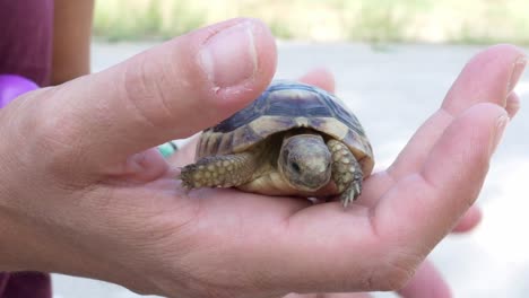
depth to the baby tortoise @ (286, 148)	29.9 cm.
